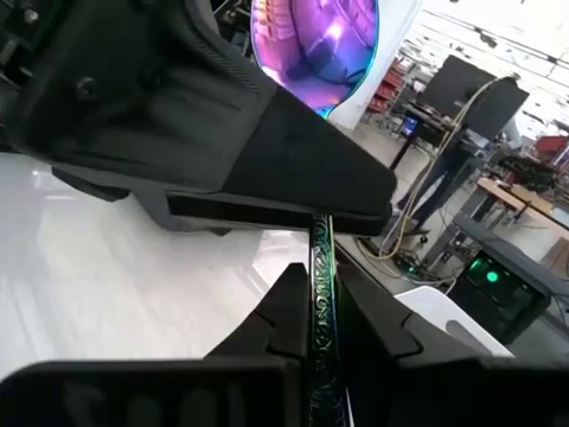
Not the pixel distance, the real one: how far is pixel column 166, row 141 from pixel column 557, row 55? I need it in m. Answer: About 4.093 m
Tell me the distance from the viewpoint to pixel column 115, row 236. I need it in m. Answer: About 0.389 m
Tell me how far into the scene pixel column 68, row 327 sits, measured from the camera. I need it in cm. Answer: About 27.9 cm
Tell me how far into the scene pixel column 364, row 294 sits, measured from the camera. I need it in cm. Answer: About 8.6 cm
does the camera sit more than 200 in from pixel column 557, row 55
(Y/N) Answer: N
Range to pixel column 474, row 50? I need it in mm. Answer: About 3564 mm
